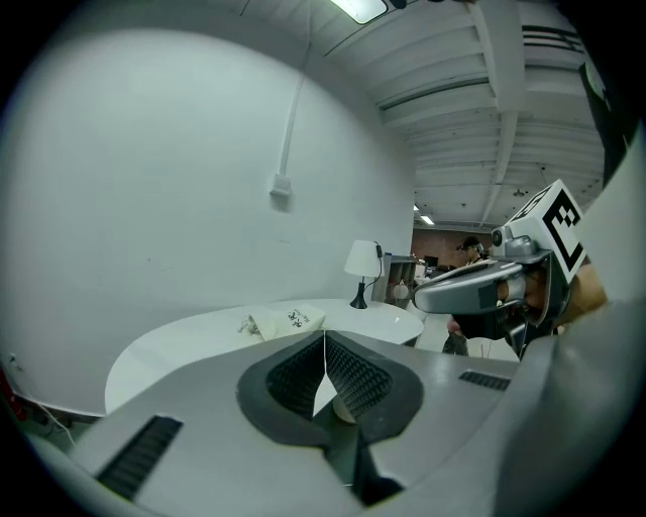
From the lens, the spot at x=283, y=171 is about 0.663 m away.
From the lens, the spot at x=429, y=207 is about 3.750 m away.
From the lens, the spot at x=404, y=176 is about 1.560 m away.
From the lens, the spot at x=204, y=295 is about 0.525 m away.
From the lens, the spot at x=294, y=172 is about 0.706 m away.
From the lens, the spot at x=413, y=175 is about 1.767 m away.
